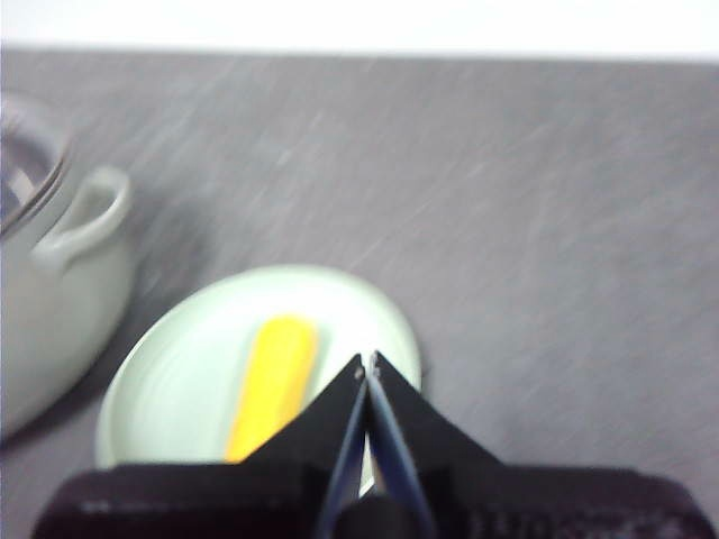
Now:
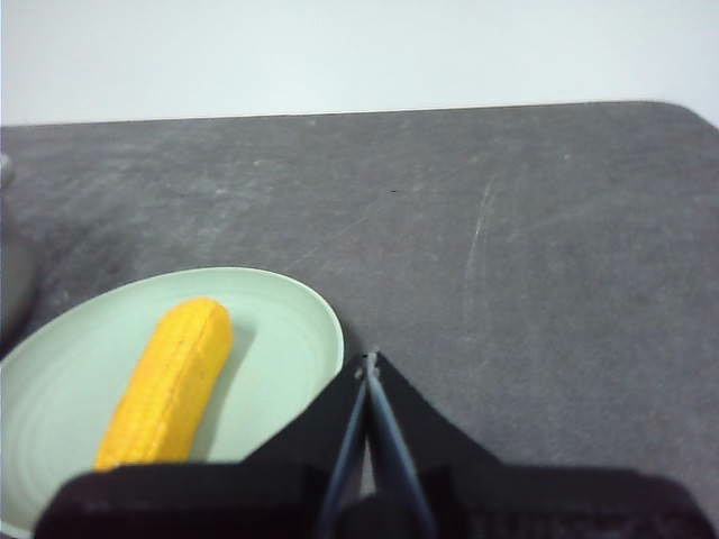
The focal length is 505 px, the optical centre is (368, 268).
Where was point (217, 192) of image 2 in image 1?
[282, 157]
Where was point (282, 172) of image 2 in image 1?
[342, 135]
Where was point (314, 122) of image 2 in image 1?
[369, 66]
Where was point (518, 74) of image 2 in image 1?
[589, 25]
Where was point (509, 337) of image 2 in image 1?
[560, 359]
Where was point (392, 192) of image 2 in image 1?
[453, 173]
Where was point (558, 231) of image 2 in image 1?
[613, 239]
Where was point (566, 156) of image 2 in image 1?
[629, 138]
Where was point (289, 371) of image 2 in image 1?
hidden
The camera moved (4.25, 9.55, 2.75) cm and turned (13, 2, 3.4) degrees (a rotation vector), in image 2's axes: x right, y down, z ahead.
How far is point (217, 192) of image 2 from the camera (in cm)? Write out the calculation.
Match in image 1: (282, 157)
Lens distortion: small
Corrected for the turn = (282, 157) rotated by (-13, -2, -3.4) degrees = (263, 279)
Parallax in y = 279 - 192 = 87 px
Pixels from centre = 279 - 268 = 11 px
Depth = (focal length * move down - pixels from centre * move ahead) / parallax = (505 * 9.55 - 11 * 2.75) / 87 = (4822.75 - 30.25) / 87 = 4792.5 / 87 = 55.1 cm
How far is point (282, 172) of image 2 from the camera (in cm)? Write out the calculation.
Match in image 1: (342, 135)
Lens distortion: small
Corrected for the turn = (342, 135) rotated by (-13, -2, -3.4) degrees = (321, 255)
Parallax in y = 255 - 172 = 83 px
Pixels from centre = 255 - 268 = -13 px
Depth = (focal length * move down - pixels from centre * move ahead) / parallax = (505 * 9.55 - (-13) * 2.75) / 83 = (4822.75 - (-35.75)) / 83 = 4858.5 / 83 = 58.5 cm
